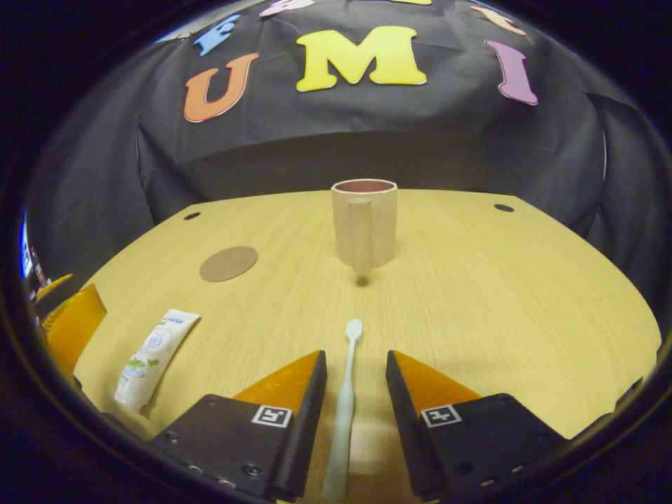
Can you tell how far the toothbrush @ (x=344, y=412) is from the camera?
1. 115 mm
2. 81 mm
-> 1. 115 mm
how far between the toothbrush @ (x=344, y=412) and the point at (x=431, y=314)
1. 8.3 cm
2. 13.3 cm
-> 2. 13.3 cm
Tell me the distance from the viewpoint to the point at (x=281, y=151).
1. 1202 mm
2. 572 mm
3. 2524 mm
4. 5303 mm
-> 2. 572 mm
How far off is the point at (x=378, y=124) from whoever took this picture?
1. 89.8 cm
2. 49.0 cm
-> 2. 49.0 cm
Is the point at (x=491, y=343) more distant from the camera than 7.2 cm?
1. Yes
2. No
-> 1. Yes
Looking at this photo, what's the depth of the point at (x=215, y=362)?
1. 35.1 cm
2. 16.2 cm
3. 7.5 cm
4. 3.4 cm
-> 2. 16.2 cm
